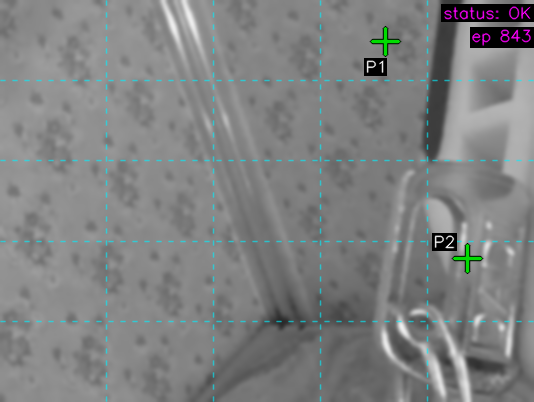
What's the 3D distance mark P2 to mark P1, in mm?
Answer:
Approx. 703 millimeters.
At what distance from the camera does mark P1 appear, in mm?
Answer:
Approx. 758 millimeters.
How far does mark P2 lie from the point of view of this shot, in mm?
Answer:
Approx. 82 millimeters.
